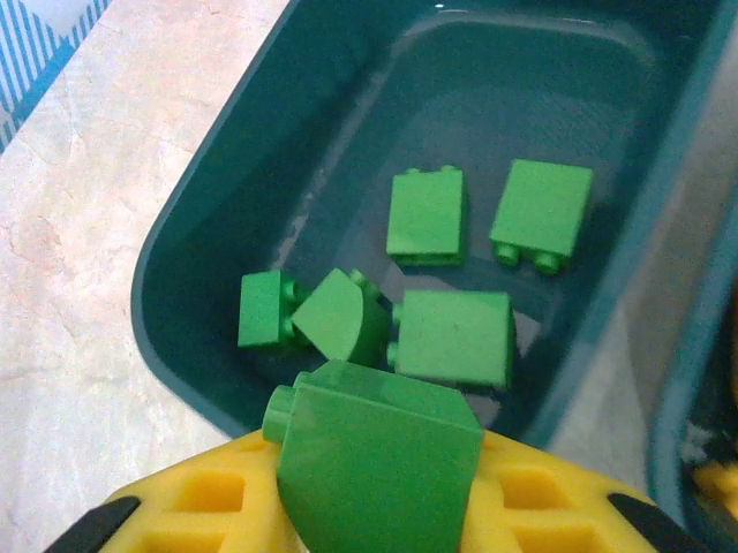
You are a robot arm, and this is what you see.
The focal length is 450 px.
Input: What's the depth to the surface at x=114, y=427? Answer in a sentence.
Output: The depth of the surface at x=114, y=427 is 24.1 cm.
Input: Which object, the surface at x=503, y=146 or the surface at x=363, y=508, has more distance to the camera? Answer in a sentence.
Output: Comparing the surface at x=363, y=508 and the surface at x=503, y=146, the more distant object is the surface at x=503, y=146.
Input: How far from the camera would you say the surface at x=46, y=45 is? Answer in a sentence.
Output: The depth of the surface at x=46, y=45 is 41.5 cm.
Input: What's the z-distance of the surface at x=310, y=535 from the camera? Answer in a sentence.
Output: The camera sees the surface at x=310, y=535 at a depth of 6.8 cm.
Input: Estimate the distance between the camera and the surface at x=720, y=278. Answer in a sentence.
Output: Measured from the camera, the surface at x=720, y=278 is 10.9 cm away.
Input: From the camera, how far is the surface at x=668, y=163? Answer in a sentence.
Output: The estimated depth of the surface at x=668, y=163 from the camera is 12.3 cm.
